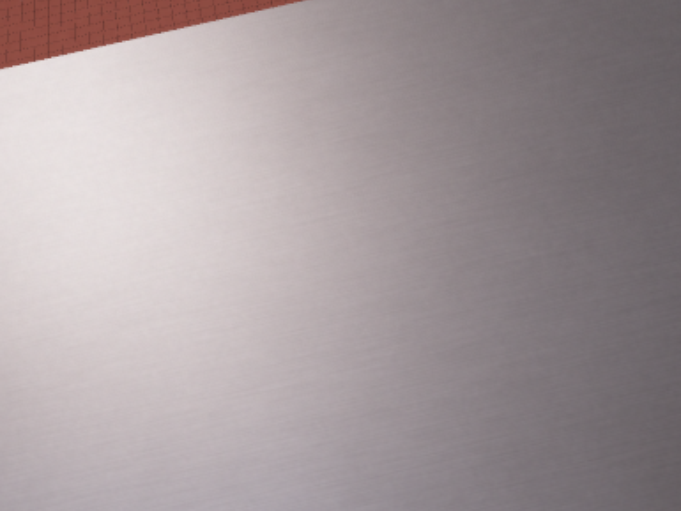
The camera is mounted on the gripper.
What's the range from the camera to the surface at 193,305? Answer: Depth: 37.6 centimetres.
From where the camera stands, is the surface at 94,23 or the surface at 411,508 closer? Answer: Should be the surface at 411,508.
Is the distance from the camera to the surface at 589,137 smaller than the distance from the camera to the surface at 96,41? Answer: Yes.
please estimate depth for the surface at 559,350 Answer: It's 34.7 centimetres away.
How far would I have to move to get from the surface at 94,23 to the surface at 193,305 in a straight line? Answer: Somewhere around 138.8 centimetres.
